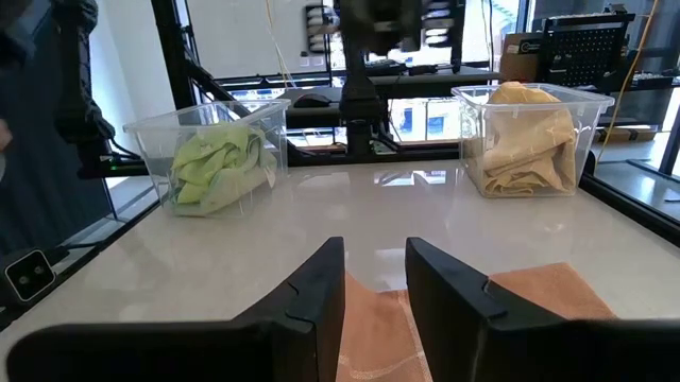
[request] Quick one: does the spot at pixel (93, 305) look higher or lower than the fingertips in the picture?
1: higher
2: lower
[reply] 2
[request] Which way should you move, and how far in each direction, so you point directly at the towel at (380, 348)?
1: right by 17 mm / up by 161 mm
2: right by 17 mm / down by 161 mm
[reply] 2
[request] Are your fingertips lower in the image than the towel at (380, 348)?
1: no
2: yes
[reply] 1
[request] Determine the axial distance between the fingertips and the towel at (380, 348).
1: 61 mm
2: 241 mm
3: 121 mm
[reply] 3
